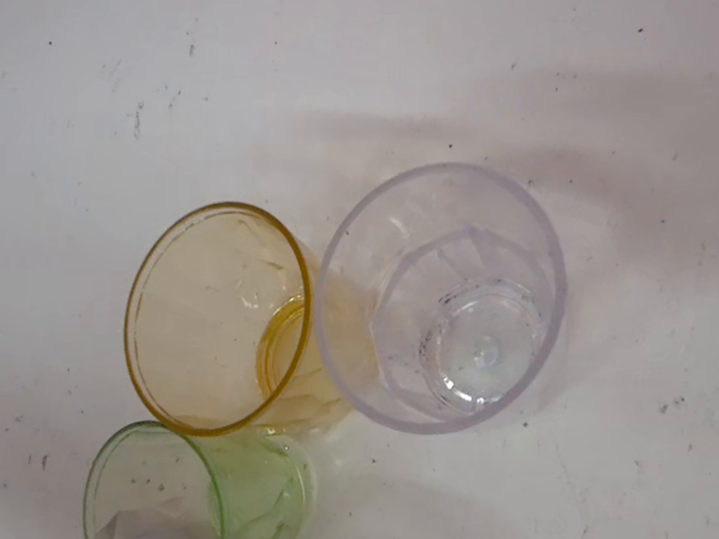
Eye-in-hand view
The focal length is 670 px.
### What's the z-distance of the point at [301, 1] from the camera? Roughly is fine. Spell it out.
four hundred two millimetres

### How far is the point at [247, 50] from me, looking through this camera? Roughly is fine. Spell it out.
four hundred eight millimetres

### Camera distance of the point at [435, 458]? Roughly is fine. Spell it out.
two hundred ninety-three millimetres

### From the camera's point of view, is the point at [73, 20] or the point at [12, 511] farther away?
the point at [73, 20]

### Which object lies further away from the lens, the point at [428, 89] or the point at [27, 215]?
the point at [27, 215]

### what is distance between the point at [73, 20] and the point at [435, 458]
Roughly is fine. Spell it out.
three hundred seventy-four millimetres

